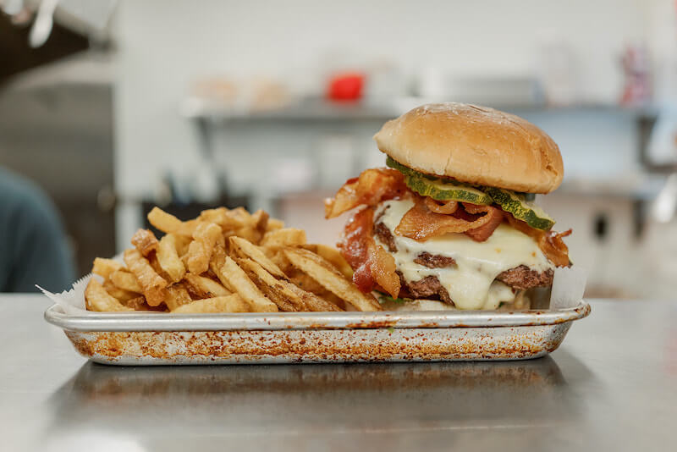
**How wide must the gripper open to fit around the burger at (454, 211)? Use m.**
about 0.132m

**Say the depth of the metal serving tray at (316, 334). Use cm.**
about 50.9cm

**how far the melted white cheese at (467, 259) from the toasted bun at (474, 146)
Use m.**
about 0.069m

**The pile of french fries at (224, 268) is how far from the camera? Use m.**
about 0.544m

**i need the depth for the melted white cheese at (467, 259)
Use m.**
about 0.570m

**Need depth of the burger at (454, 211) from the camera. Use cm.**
about 57.6cm

